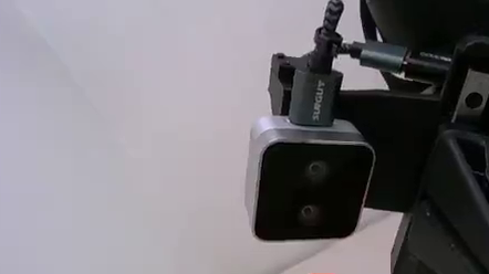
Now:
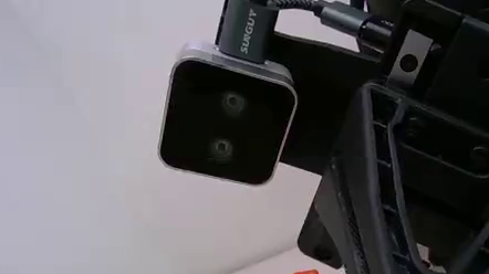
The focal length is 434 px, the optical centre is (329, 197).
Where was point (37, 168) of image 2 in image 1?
[87, 196]
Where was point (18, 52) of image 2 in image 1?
[59, 92]
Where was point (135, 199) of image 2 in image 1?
[176, 216]
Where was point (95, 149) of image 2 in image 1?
[135, 173]
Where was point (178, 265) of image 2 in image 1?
out of view
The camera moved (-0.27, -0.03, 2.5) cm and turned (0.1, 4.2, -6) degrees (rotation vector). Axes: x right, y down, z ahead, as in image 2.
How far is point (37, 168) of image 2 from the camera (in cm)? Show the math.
In image 1: (87, 196)
Lens distortion: small
Without the rotation = (87, 196) rotated by (-0.1, -4.2, 6) degrees = (45, 169)
Disparity in x = 45 − 37 = 8 px, too small to triangulate
Depth by eye ≈ 64.2 cm
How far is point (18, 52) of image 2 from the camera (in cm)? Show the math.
In image 1: (59, 92)
Lens distortion: small
Without the rotation = (59, 92) rotated by (-0.1, -4.2, 6) degrees = (26, 57)
Disparity in x = 26 − 18 = 8 px, too small to triangulate
Depth by eye ≈ 71.9 cm
